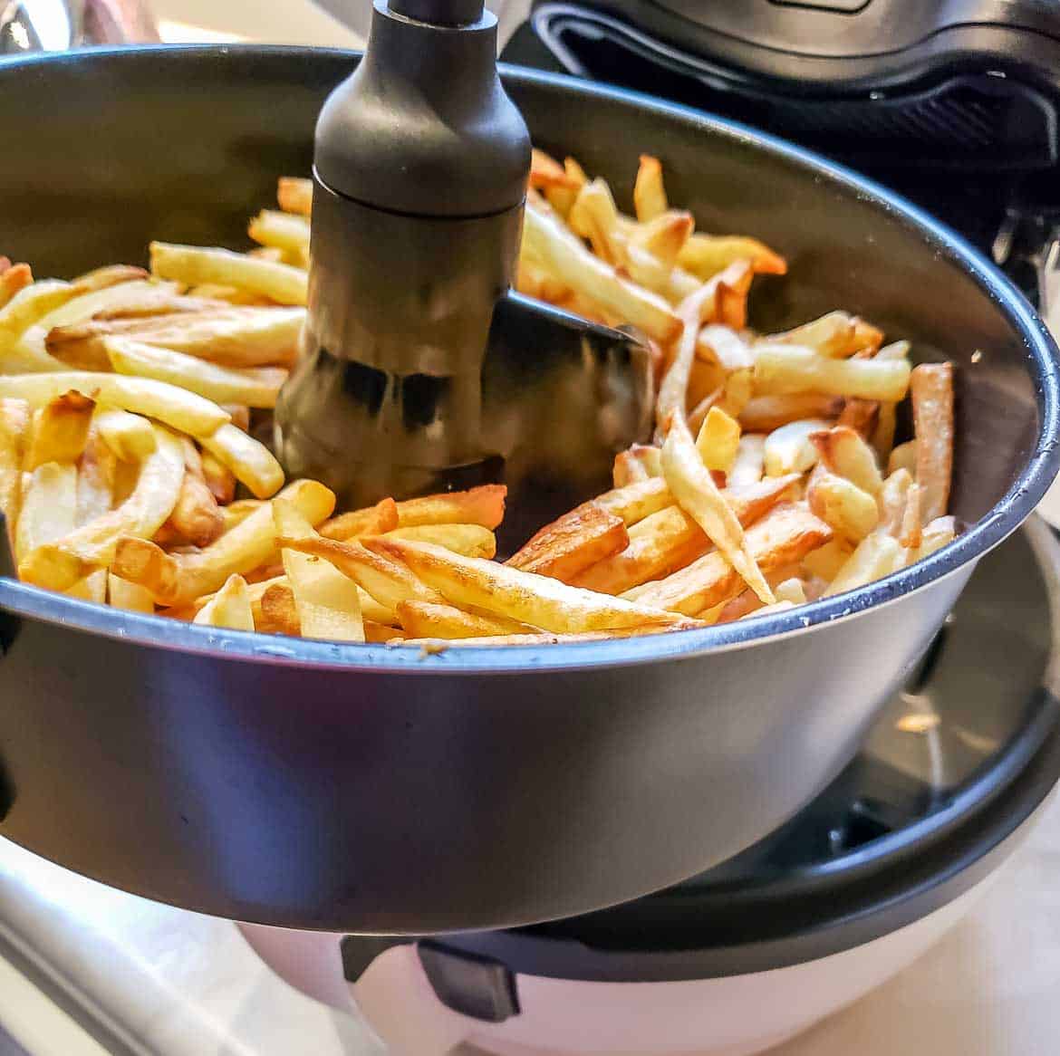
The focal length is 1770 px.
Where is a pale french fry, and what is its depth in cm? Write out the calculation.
Pixel: (519, 590)
Opposite edges: (370, 545), (685, 625)
Apparent size = sqrt((685 - 370)^2 + (625 - 545)^2) = 325 px
Physical size ≈ 7.0 cm
Depth = focal length * physical size / apparent size = 1770 * 7.0 / 325 = 38.1 cm
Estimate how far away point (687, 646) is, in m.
0.321
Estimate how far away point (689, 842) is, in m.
0.376
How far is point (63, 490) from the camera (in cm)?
42.5
